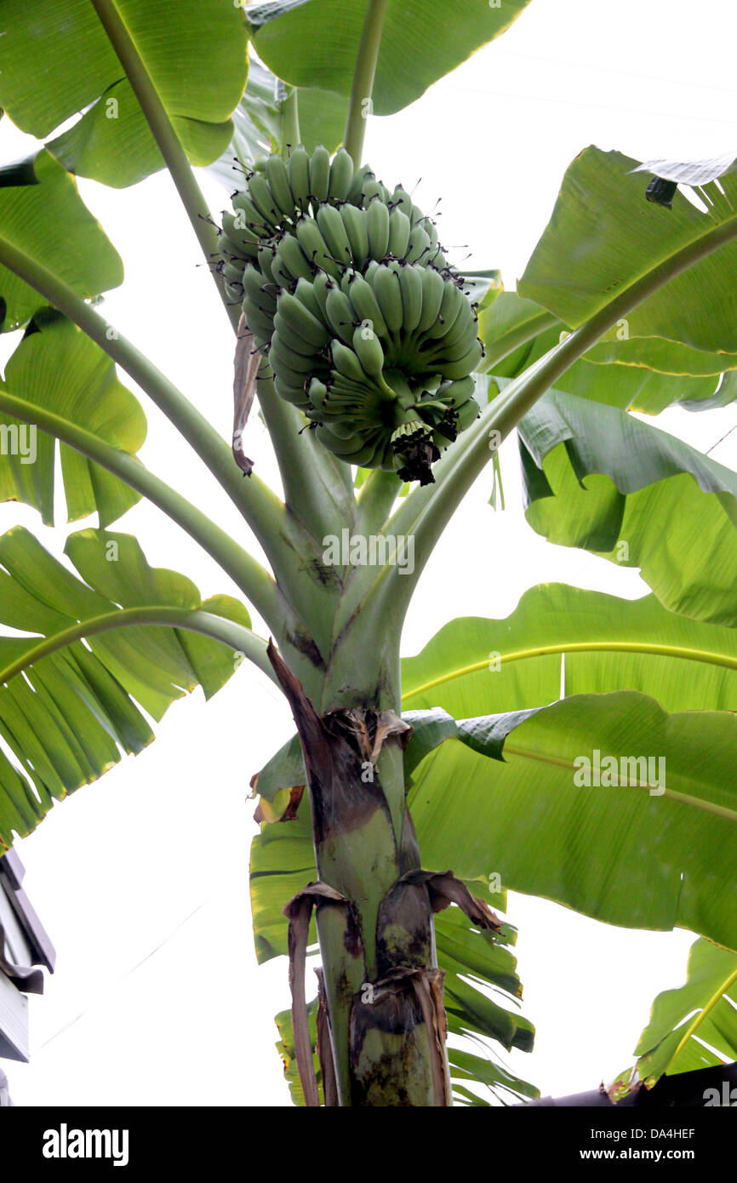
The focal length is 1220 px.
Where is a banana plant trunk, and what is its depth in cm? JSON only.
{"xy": [366, 917], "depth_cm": 206.9}
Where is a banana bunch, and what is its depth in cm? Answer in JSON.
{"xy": [352, 310], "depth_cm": 194.6}
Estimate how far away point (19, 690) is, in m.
3.093
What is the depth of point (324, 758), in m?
2.142
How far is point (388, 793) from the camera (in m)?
2.145
